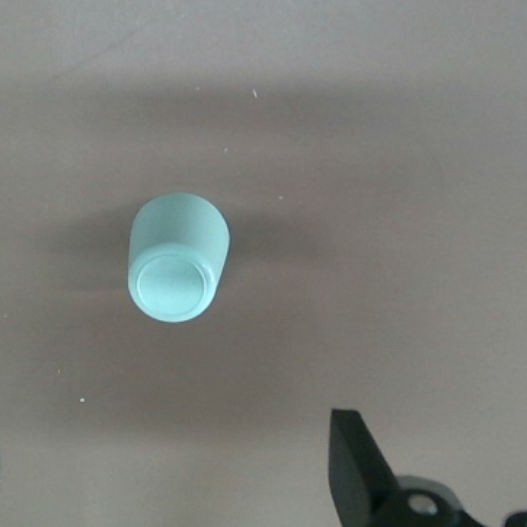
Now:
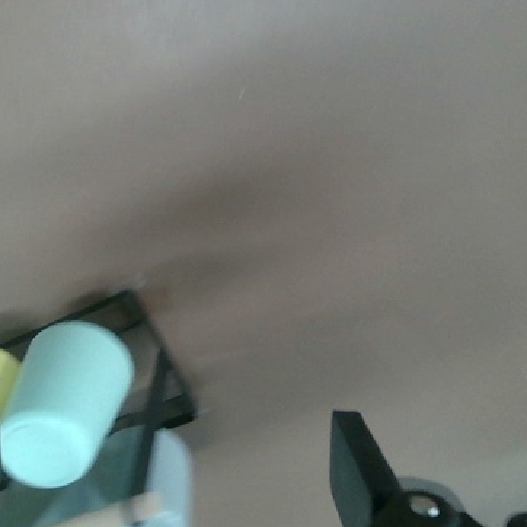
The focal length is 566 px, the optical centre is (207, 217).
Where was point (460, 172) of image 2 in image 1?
[51, 184]
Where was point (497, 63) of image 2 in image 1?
[108, 92]
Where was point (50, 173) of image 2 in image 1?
out of view
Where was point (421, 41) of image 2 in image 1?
[40, 39]
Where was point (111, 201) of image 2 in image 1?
out of view
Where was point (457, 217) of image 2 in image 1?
[38, 226]
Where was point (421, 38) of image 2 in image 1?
[41, 36]
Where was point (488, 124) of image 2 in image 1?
[87, 148]
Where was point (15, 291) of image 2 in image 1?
out of view
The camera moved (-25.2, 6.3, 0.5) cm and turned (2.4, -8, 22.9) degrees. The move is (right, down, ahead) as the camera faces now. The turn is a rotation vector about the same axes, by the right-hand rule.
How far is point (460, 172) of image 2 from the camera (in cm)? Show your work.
Same point in image 1: (51, 184)
Lens distortion: small
With the camera's turn undone = (51, 184) rotated by (-2.4, 8, -22.9) degrees = (135, 254)
Shift in x = 135 − 460 = -325 px
Pixels from centre = 135 − 207 = -72 px
Depth = (focal length × move right − pixels from centre × move ahead) ÷ shift = (566 × (-25.2) − (-72) × 0.5) ÷ (-325) = (-14263.2 − (-36)) ÷ (-325) = -14227.2 ÷ (-325) = 43.8 cm
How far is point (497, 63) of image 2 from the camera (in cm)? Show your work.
Same point in image 1: (108, 92)
Lens distortion: small
With the camera's turn undone = (108, 92) rotated by (-2.4, 8, -22.9) degrees = (151, 150)
Shift in x = 151 − 497 = -346 px
Pixels from centre = 151 − 207 = -56 px
Depth = (focal length × move right − pixels from centre × move ahead) ÷ shift = (566 × (-25.2) − (-56) × 0.5) ÷ (-346) = (-14263.2 − (-28)) ÷ (-346) = -14235.2 ÷ (-346) = 41.1 cm
